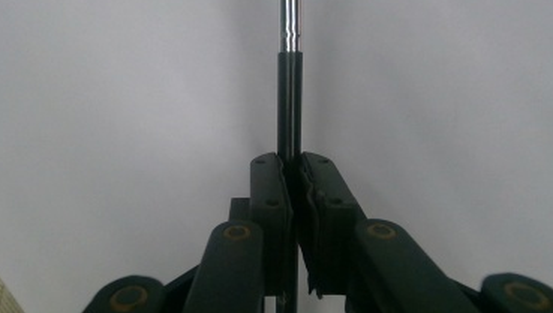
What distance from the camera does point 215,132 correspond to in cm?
12.7

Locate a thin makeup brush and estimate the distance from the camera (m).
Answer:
(289,77), 0.089 m

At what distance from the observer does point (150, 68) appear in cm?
12.5

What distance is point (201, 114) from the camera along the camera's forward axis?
0.416 ft

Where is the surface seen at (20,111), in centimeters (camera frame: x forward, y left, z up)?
(12.4, 10.2, 1.8)

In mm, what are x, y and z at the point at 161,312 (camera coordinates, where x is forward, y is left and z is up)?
(51, 19, -25)

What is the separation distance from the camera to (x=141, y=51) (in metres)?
0.12

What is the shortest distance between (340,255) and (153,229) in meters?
0.08

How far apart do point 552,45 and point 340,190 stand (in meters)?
0.11

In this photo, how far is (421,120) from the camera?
5.07 inches

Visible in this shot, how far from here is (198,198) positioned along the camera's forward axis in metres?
0.13

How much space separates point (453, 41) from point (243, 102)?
84 mm

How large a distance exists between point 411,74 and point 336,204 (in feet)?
0.26

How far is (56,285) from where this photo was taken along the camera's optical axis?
12.7cm

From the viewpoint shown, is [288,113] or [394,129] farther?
[394,129]

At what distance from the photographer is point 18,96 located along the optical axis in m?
0.12

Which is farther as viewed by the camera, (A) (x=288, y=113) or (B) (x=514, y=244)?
(B) (x=514, y=244)

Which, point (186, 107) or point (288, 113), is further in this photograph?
point (186, 107)
